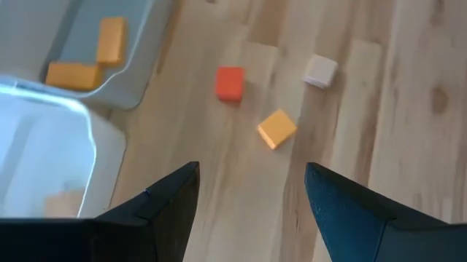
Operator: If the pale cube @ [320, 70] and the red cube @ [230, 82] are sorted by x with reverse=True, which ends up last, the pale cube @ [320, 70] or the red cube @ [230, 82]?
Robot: the red cube
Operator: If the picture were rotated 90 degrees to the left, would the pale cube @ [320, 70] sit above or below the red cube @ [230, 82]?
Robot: above
